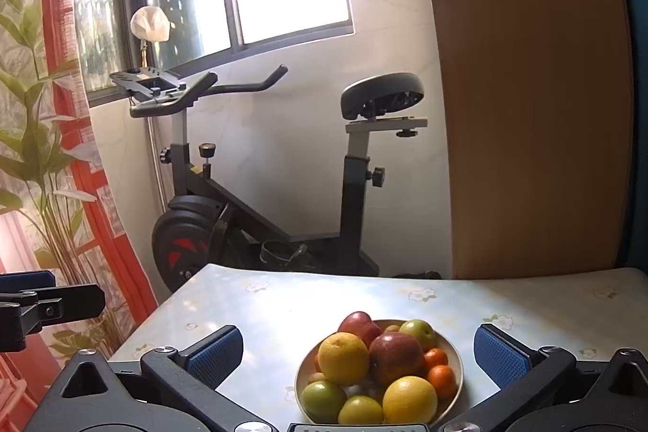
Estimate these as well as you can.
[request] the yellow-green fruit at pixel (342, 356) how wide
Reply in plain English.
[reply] The yellow-green fruit at pixel (342, 356) is approximately 5.4 centimetres in width.
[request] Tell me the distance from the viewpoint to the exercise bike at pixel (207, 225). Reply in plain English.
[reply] The distance from the camera to the exercise bike at pixel (207, 225) is 107.2 centimetres.
